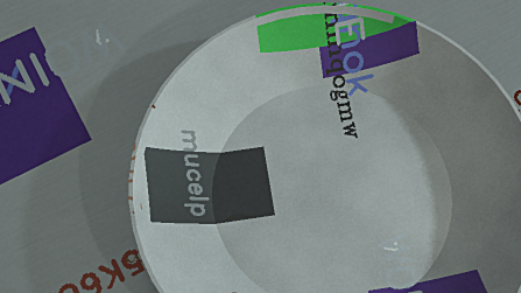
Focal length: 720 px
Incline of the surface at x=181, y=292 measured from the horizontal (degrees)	37
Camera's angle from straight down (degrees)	24
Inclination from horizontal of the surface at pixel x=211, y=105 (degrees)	30
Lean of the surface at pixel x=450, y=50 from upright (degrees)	46
